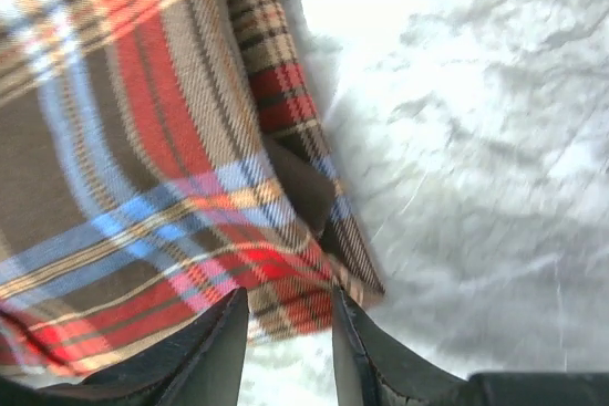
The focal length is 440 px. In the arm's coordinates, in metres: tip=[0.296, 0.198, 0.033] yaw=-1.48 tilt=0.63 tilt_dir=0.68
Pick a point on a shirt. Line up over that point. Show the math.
Shirt: pixel (295, 283)
Going straight down, the gripper lands at: (292, 296)
Offset right in the image ≈ 0.000 m
Offset up in the image ≈ 0.005 m
Image right, in the arm's axes = (cos(yaw), sin(yaw)) = (cos(-1.48), sin(-1.48)) = (0.091, -0.996)
Image up, in the arm's axes = (-sin(yaw), cos(yaw)) = (0.996, 0.091)
Move = offset right × image right + offset up × image up = 0.000 × (0.091, -0.996) + 0.005 × (0.996, 0.091) = (0.005, 0.000) m
Goal = tip + move = (0.296, 0.198) + (0.005, 0.000) = (0.301, 0.198) m
Length of the move = √(0.005² + 0.000²) = 0.005 m
Lined up already (within 0.02 m)? 0.005 < 0.02, so yes
